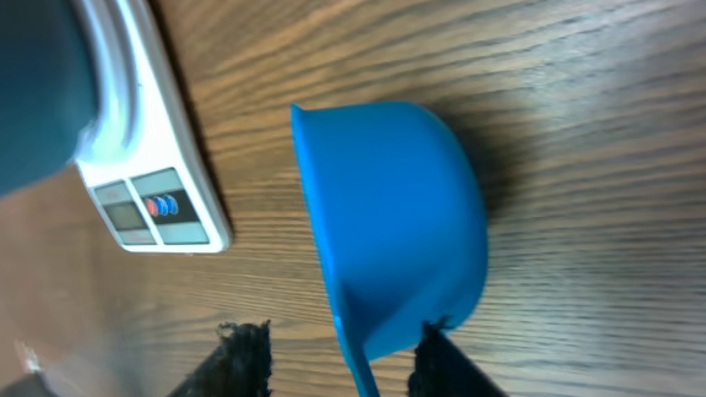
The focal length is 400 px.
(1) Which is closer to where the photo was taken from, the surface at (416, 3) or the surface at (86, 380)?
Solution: surface at (416, 3)
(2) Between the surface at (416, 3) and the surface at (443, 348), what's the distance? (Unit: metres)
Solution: 0.125
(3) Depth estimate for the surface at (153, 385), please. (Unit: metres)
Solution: 0.455
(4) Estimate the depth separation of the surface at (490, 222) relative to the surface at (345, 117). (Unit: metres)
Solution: 0.041
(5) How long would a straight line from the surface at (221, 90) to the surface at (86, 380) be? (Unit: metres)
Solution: 0.655
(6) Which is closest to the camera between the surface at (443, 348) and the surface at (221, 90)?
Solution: surface at (443, 348)
